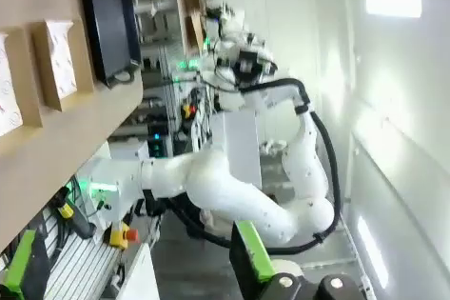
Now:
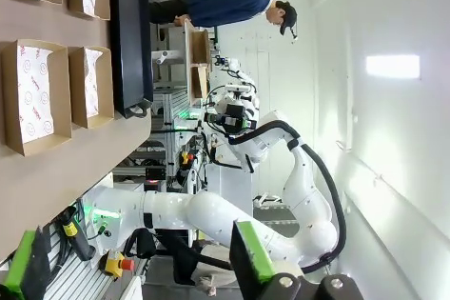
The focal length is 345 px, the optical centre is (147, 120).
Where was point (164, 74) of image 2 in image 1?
[159, 25]
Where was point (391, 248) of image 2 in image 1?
[401, 191]
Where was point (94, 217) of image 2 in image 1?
[92, 192]
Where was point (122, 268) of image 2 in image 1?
[127, 239]
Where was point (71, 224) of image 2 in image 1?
[66, 205]
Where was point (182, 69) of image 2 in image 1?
[176, 19]
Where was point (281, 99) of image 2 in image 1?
[281, 41]
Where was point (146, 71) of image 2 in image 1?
[131, 32]
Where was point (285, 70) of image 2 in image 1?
[283, 11]
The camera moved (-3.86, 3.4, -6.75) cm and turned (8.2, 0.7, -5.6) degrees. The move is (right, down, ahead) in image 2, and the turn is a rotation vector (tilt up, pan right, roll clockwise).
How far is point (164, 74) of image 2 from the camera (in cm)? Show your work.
Same point in image 1: (159, 25)
Lens distortion: small
Without the rotation = (159, 25) rotated by (-8.2, -0.7, 5.6) degrees = (161, 78)
Shift in y = 78 − 74 = 4 px, too small to triangulate
Depth ≈ 283.9 cm
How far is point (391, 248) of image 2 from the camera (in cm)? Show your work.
Same point in image 1: (401, 191)
Lens distortion: too large to triangulate
Depth ≈ 219.8 cm
